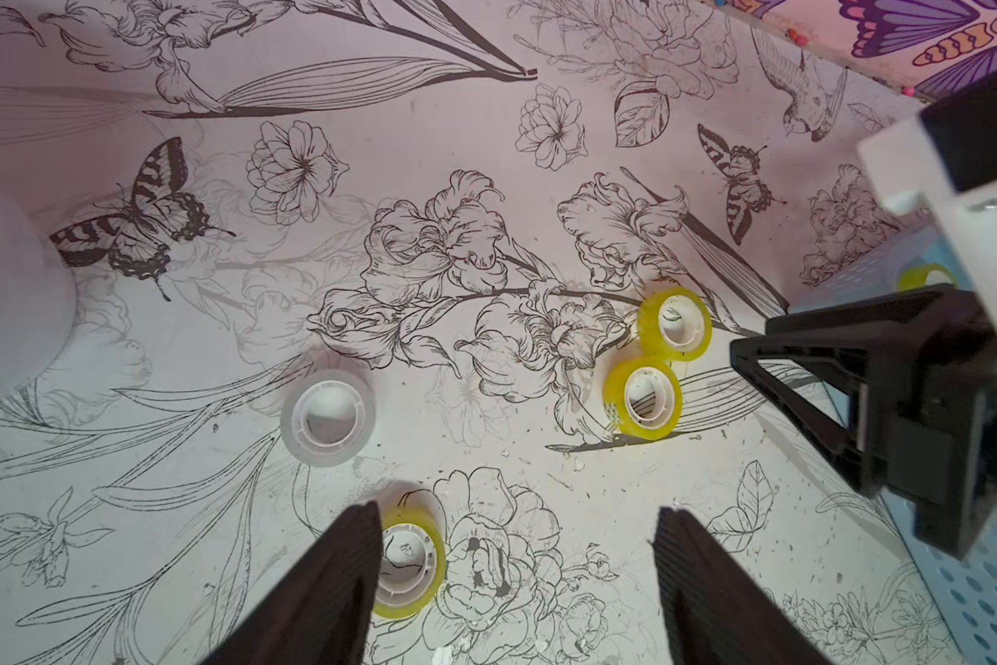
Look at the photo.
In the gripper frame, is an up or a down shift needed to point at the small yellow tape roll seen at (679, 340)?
Down
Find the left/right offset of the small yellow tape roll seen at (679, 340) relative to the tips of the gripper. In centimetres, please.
Right by 11 centimetres
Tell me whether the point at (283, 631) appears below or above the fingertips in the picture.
Below
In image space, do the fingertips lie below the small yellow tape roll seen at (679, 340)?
Yes
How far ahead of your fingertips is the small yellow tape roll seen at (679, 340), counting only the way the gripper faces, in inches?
About 8 inches
